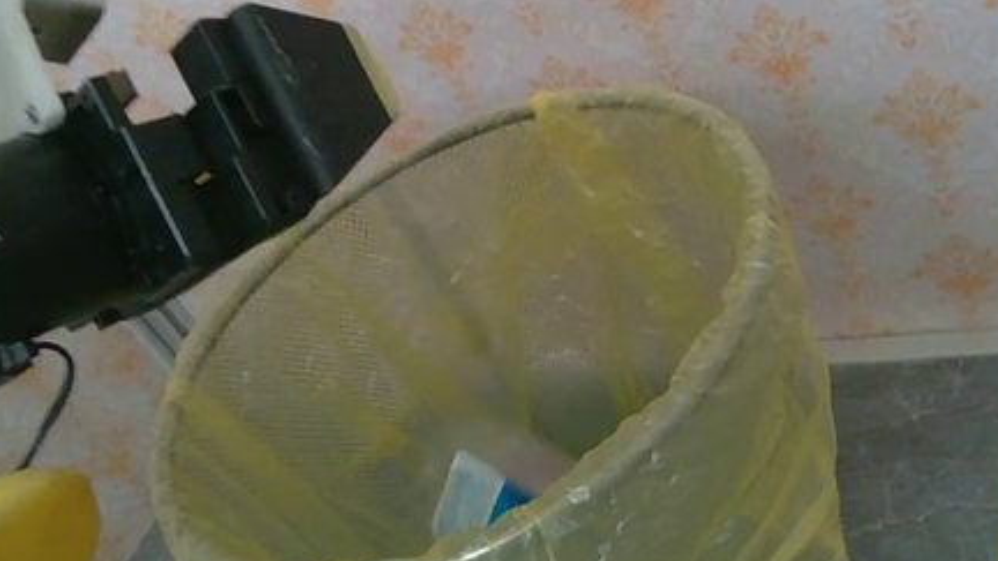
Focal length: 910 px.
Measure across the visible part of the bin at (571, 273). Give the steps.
Real size ≈ 26.1 cm
Edges: (160, 413), (830, 413)
Apparent size = 830 - 160 = 670 px
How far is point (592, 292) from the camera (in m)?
0.50
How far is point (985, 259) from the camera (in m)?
0.58
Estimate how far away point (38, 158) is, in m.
0.25
